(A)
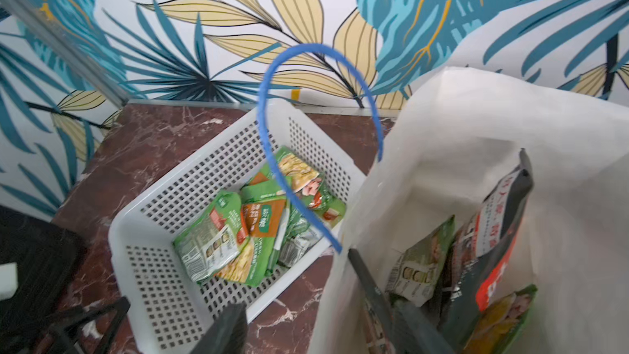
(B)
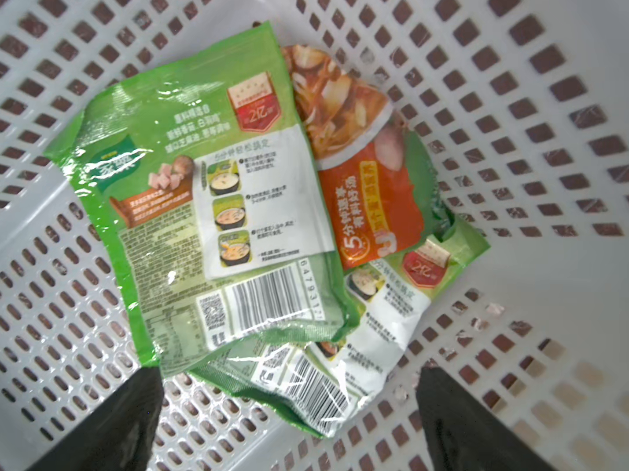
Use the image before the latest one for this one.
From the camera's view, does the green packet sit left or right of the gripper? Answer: Left
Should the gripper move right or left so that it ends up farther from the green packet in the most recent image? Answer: Right
